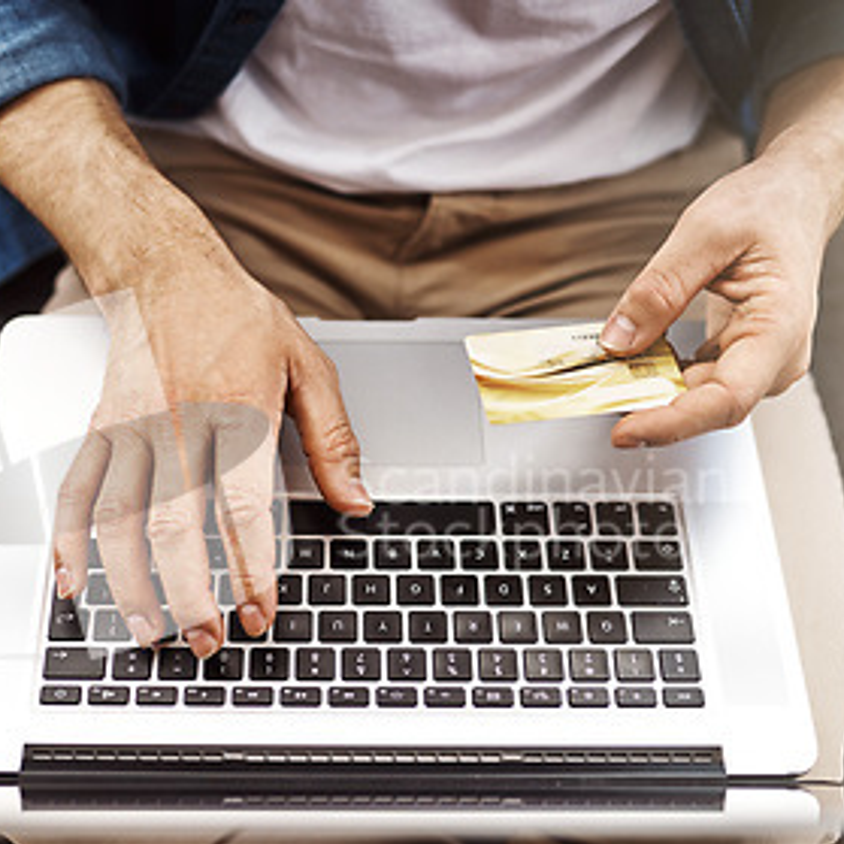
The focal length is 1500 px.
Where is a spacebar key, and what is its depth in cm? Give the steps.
Pixel: (397, 518)
Endpoints: (291, 521), (494, 518)
Size in pixels = √((494 - 291)² + (521 - 518)²) = 203 px
Real size ≈ 8.9 cm
Distance = focal length × real size / size in pixels = 1500 × 8.9 / 203 = 65.8 cm
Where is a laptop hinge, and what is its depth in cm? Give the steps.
Pixel: (367, 769)
Endpoints: (22, 769), (724, 775)
Size in pixels = √((724 - 22)² + (775 - 769)²) = 702 px
Real size ≈ 28.1 cm
Distance = focal length × real size / size in pixels = 1500 × 28.1 / 702 = 60.0 cm
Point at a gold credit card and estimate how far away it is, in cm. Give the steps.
Pixel: (567, 373)
Endpoints: (473, 370), (685, 382)
Size in pixels = √((685 - 473)² + (382 - 370)²) = 212 px
Real size ≈ 8.8 cm
Distance = focal length × real size / size in pixels = 1500 × 8.8 / 212 = 62.3 cm
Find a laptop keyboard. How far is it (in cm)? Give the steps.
Pixel: (422, 615)
Endpoints: (46, 651), (688, 591)
Size in pixels = √((688 - 46)² + (651 - 591)²) = 645 px
Real size ≈ 27.1 cm
Distance = focal length × real size / size in pixels = 1500 × 27.1 / 645 = 63.0 cm
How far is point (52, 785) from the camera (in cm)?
60.0
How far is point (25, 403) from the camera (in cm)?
69.8
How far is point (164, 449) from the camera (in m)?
0.619
